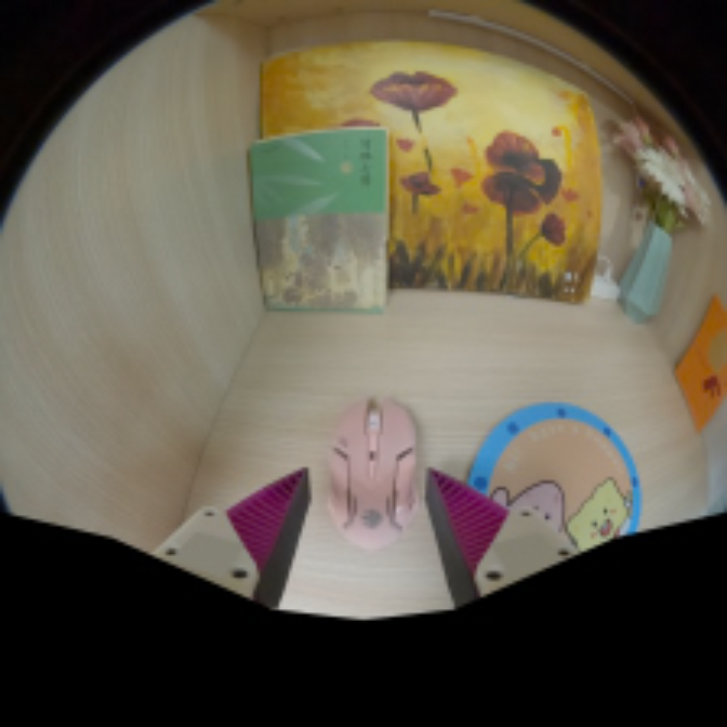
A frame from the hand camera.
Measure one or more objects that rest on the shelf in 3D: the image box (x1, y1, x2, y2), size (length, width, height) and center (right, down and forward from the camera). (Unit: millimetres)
pink computer mouse: [328, 399, 419, 552], [113, 63, 39], [8, 82, 201] mm

